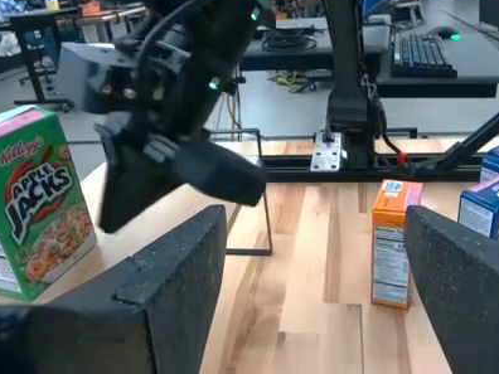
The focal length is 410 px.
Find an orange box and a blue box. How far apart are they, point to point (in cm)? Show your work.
Orange box: at (400, 193), depth ≈ 43.2 cm
Blue box: at (498, 203), depth ≈ 40.1 cm
Gap across the image ≈ 8.9 cm
Depth gap = 43.2 - 40.1 = 3.1 cm
Total distance = sqrt(gap across the image^2 + depth gap^2) = sqrt(8.9^2 + 3.1^2) = 9.4 cm
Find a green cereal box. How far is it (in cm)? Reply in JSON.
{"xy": [0, 164], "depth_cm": 29.3}
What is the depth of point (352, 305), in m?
0.46
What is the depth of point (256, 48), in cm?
114.9
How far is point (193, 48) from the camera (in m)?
0.28
